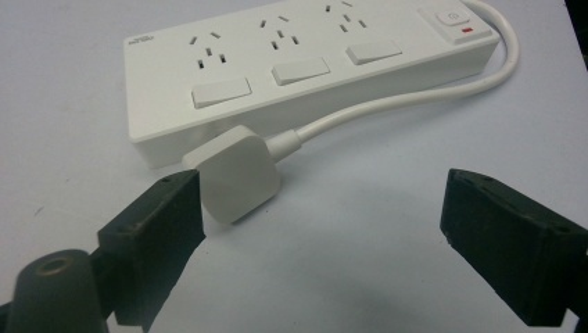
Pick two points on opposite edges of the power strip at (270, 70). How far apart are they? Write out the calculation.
Actual span ≈ 20.5 cm
Edge pixels: (128, 106), (479, 18)
Span in the image = √((479 - 128)² + (106 - 18)²) = 362 px
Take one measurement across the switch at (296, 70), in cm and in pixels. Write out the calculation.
Actual span ≈ 2.8 cm
Edge pixels: (274, 76), (324, 63)
Span in the image = √((324 - 274)² + (76 - 63)²) = 52 px
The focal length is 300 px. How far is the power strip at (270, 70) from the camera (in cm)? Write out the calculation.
Depth = focal length × actual span / span in the image = 300 × 20.5 / 362 = 17.0 cm
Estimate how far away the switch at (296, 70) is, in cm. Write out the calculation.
Depth = focal length × actual span / span in the image = 300 × 2.8 / 52 = 16.2 cm
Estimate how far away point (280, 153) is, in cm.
14.0
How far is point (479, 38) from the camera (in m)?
0.171
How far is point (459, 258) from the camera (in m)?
0.131
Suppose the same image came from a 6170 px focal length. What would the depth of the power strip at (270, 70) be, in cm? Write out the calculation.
Depth = focal length × actual span / span in the image = 6170 × 20.5 / 362 = 349.4 cm
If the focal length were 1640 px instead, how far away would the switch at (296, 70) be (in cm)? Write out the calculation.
Depth = focal length × actual span / span in the image = 1640 × 2.8 / 52 = 88.3 cm
